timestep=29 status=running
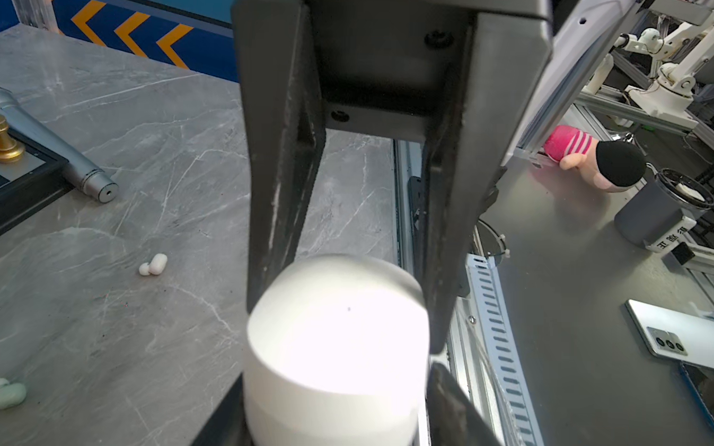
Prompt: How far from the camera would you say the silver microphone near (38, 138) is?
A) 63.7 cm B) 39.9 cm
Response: B) 39.9 cm

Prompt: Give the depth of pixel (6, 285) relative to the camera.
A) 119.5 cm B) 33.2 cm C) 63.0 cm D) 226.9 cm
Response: B) 33.2 cm

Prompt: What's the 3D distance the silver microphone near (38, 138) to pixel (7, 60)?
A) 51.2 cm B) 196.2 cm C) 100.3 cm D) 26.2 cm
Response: D) 26.2 cm

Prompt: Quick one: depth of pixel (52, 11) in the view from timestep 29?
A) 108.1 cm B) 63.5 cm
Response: B) 63.5 cm

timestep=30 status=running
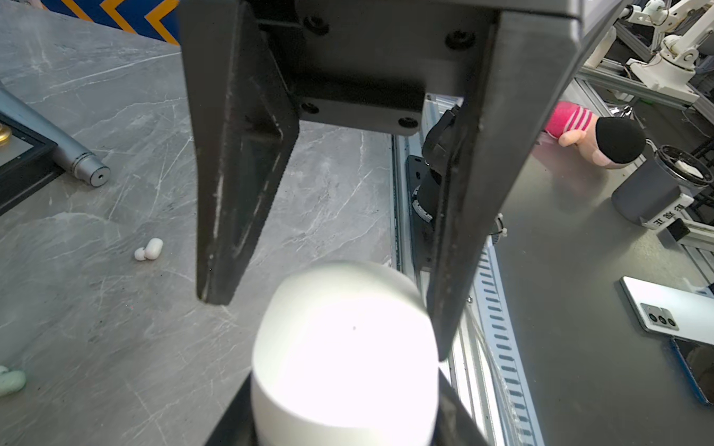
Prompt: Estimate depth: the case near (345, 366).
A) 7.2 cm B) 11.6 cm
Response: A) 7.2 cm

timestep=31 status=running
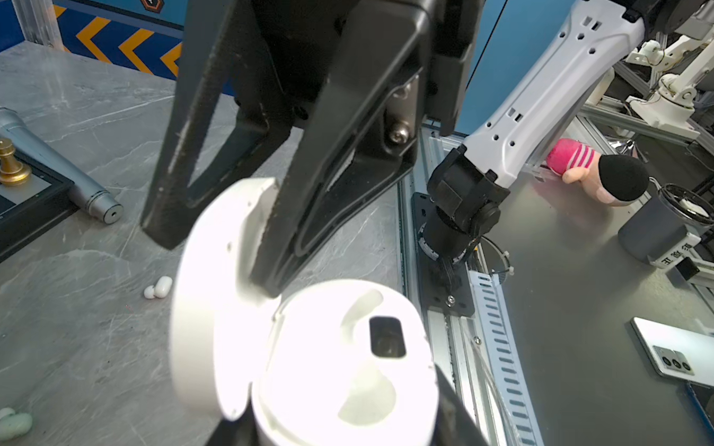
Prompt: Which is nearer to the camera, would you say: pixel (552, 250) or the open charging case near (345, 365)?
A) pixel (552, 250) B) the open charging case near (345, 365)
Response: B) the open charging case near (345, 365)

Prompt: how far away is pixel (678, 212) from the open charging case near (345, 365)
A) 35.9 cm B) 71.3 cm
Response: B) 71.3 cm

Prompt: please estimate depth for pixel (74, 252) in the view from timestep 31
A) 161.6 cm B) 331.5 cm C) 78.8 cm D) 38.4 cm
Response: D) 38.4 cm

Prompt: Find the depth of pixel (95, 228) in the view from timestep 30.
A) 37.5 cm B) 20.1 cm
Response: A) 37.5 cm

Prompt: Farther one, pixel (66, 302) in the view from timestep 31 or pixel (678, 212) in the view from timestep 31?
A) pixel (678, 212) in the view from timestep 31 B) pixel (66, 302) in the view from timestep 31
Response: A) pixel (678, 212) in the view from timestep 31

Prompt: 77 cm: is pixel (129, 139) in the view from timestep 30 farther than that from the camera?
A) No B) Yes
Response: A) No

